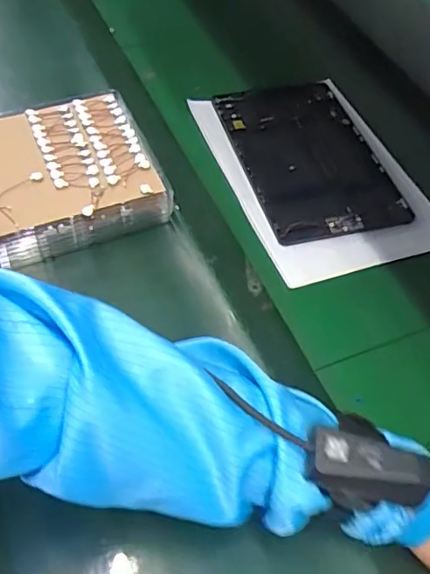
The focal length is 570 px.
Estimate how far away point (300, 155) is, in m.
0.648
